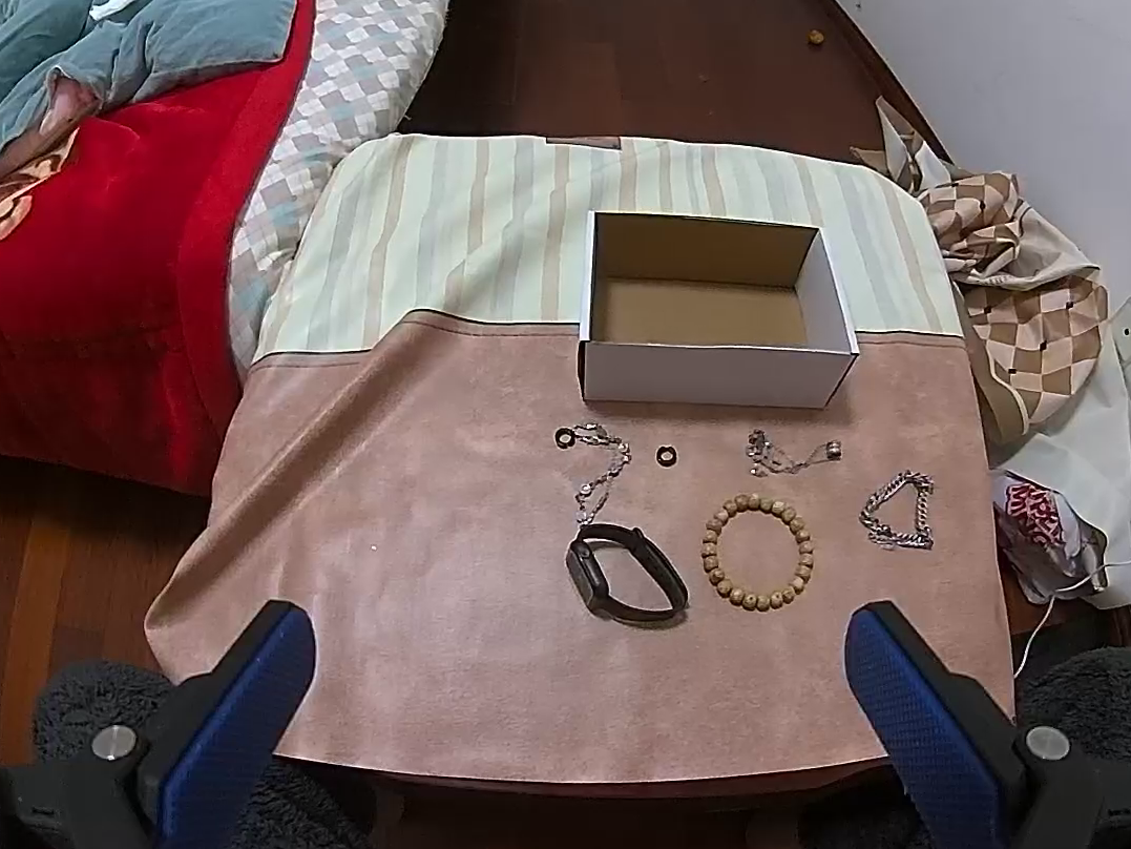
Q: Please work out how wide the black watch is.
A: The black watch: about 7.2 centimeters.
Q: How far does the red blanket near [56, 323] sit from the box near [697, 308]?
A: About 60.5 centimeters.
Q: The black watch or the red blanket, which one's closer?
A: Looks like the black watch.
Q: Find the depth of the box.
A: 48.9 centimeters.
